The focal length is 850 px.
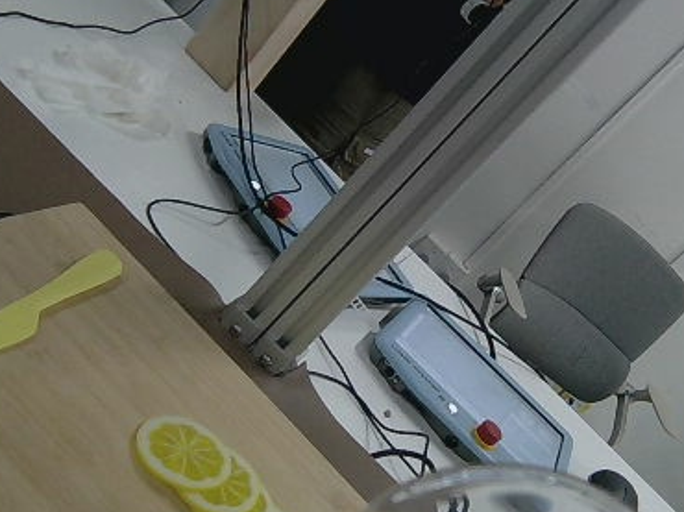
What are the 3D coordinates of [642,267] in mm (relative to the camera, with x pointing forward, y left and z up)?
(2072, -747, -27)

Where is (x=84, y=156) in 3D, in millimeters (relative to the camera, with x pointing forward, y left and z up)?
(929, 270, 105)

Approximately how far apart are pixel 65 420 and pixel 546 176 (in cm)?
214.0

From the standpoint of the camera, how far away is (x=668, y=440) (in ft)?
8.324

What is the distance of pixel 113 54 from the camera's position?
1076 millimetres

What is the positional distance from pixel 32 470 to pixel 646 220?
2.219 metres

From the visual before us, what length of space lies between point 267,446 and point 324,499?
0.173 feet

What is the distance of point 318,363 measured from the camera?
3.059ft

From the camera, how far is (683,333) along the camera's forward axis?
8.006 feet

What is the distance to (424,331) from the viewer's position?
3.587 feet

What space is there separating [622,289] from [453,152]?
1658mm

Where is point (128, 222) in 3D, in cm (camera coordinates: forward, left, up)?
(68.8, 16.6, 2.6)

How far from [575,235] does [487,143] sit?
1557 millimetres

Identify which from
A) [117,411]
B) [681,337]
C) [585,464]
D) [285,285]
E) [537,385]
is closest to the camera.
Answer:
[117,411]

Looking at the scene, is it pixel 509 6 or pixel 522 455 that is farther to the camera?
pixel 522 455

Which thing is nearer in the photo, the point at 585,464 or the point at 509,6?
the point at 509,6

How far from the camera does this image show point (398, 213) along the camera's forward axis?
597 millimetres

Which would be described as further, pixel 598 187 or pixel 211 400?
pixel 598 187

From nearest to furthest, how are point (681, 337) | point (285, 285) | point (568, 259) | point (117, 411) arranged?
point (117, 411), point (285, 285), point (568, 259), point (681, 337)

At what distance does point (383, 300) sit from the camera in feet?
3.592

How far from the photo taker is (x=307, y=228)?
625 millimetres

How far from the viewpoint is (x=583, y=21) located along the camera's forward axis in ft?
1.729

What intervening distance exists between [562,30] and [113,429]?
363 mm
